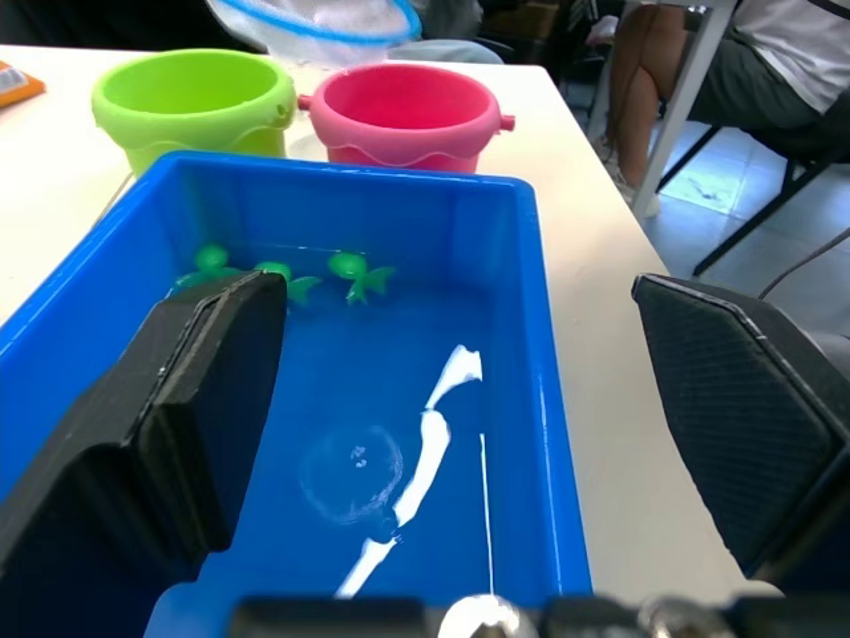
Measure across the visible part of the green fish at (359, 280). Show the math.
True size ≈ 3.1 cm
Opposite edges: (330, 270), (384, 290)
Apparent size = √((384 - 330)² + (290 - 270)²) = 58 px
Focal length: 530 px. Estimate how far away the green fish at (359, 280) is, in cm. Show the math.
Depth = focal length × true size / apparent size = 530 × 3.1 / 58 = 28.3 cm
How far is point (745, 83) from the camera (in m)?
1.161
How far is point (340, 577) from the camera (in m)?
0.178
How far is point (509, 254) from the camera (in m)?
0.246
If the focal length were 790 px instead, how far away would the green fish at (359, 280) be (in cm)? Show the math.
Depth = focal length × true size / apparent size = 790 × 3.1 / 58 = 42.2 cm
